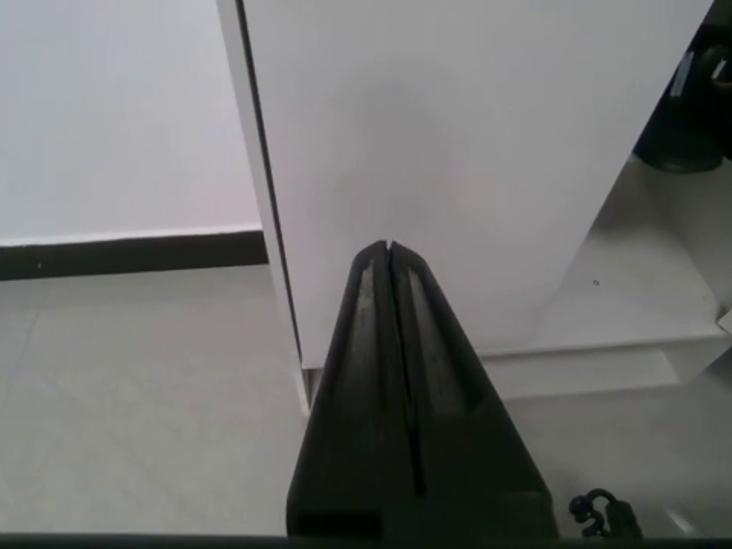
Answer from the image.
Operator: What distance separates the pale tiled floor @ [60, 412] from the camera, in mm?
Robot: 511 mm
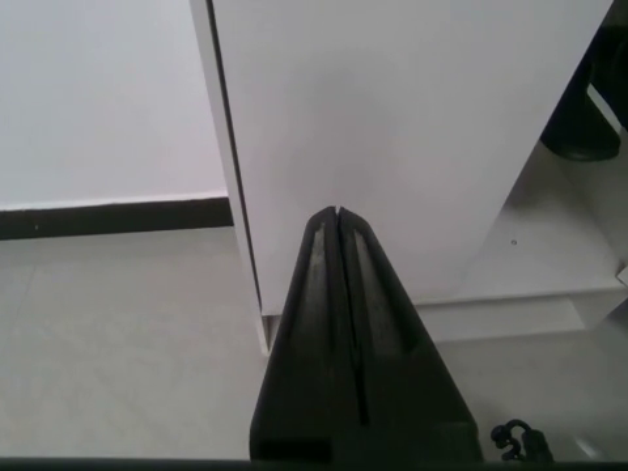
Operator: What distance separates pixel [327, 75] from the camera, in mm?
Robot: 232 mm
